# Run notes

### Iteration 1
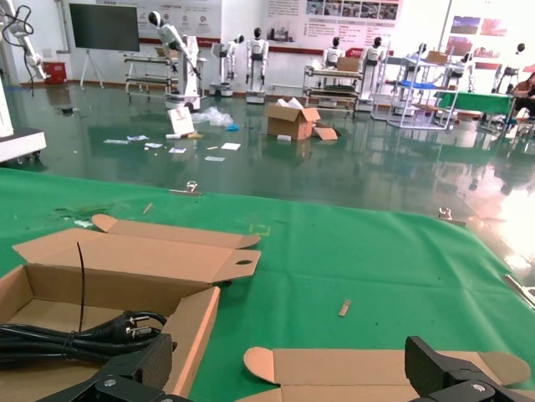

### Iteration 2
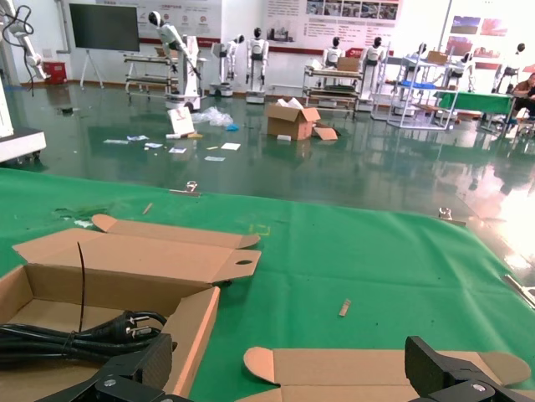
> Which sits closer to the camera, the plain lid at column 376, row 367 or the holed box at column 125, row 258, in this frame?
The plain lid.
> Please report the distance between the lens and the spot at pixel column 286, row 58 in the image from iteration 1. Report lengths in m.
Approx. 5.51 m.
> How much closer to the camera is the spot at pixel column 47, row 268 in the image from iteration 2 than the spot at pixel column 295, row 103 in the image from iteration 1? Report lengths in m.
3.69 m.
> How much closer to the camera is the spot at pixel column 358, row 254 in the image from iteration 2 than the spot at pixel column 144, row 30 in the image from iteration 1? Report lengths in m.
4.75 m.
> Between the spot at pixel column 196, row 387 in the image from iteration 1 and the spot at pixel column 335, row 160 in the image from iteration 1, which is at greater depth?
The spot at pixel column 335, row 160 in the image from iteration 1.
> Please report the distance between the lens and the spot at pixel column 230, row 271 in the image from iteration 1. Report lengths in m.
Approx. 0.43 m.
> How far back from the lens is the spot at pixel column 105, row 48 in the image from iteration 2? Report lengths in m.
Approx. 5.37 m.
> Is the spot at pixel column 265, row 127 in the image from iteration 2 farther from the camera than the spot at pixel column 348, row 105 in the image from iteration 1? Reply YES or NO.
NO.
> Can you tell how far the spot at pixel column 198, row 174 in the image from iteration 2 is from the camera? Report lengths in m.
Approx. 2.93 m.
